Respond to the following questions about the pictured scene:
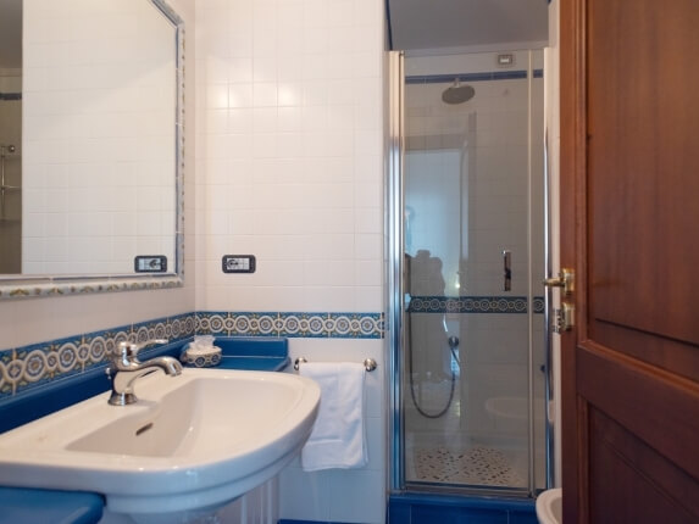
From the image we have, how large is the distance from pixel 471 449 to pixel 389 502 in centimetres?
70

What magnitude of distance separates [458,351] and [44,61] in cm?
217

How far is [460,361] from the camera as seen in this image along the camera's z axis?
86.1 inches

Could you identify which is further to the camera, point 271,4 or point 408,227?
point 408,227

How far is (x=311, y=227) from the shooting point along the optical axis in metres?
1.48

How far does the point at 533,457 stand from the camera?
1.73m

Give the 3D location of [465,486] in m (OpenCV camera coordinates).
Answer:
(0.54, 1.05, 1.69)

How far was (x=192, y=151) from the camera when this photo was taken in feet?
4.88

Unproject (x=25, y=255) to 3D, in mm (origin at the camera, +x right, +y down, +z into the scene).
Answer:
(-736, -15, 837)

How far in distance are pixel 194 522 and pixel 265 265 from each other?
0.87m

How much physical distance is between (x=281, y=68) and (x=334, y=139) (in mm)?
370

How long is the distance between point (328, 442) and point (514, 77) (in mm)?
2036

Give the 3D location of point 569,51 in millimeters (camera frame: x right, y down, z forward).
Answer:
(507, -486, 837)

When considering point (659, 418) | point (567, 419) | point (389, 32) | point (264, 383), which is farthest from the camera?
point (389, 32)

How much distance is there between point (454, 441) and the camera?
2110 millimetres

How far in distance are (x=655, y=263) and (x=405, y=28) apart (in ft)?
6.47

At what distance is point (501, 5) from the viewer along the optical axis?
1.84m

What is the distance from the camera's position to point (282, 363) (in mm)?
1373

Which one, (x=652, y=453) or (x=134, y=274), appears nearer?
(x=652, y=453)

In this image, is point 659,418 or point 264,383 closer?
point 659,418

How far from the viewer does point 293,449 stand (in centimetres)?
71

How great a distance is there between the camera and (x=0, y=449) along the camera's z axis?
60cm

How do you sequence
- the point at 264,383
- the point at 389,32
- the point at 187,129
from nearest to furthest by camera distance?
the point at 264,383 < the point at 187,129 < the point at 389,32
